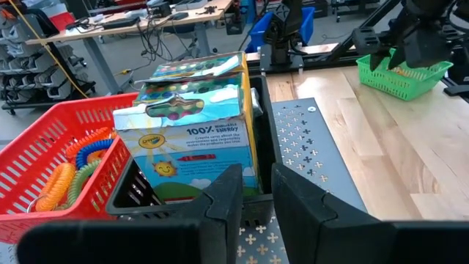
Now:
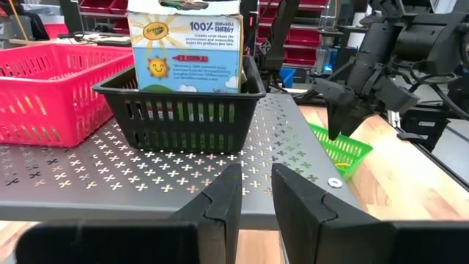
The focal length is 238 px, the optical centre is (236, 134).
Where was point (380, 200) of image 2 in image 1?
[426, 186]
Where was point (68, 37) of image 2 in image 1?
[75, 26]
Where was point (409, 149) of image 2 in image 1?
[460, 107]
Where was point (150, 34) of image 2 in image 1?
[147, 144]
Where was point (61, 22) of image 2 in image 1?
[64, 10]
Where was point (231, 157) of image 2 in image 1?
[260, 227]
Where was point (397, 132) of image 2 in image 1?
[445, 86]
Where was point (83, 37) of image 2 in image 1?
[88, 22]
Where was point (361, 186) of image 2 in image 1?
[403, 170]
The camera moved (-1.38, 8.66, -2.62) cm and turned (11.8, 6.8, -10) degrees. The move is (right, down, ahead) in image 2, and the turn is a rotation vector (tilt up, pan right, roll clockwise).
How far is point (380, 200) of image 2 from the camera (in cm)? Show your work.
In image 1: (426, 186)
Lens distortion: small
Without the rotation = (426, 186) rotated by (-11.8, -6.8, 10) degrees = (381, 264)
Disparity in y = 264 - 200 = 64 px
Pixels from centre = 264 - 134 = 130 px
Depth = (focal length · move down - pixels from centre · move ahead) / disparity = (238 · 8.66 - 130 · (-2.62)) / 64 = (2061.08 - (-340.6)) / 64 = 2401.68 / 64 = 37.5 cm
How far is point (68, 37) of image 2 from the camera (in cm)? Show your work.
In image 1: (75, 26)
Lens distortion: small
Without the rotation = (75, 26) rotated by (-11.8, -6.8, 10) degrees = (64, 46)
Disparity in y = 46 - 37 = 9 px, too small to triangulate
Depth by eye ≈ 212.0 cm
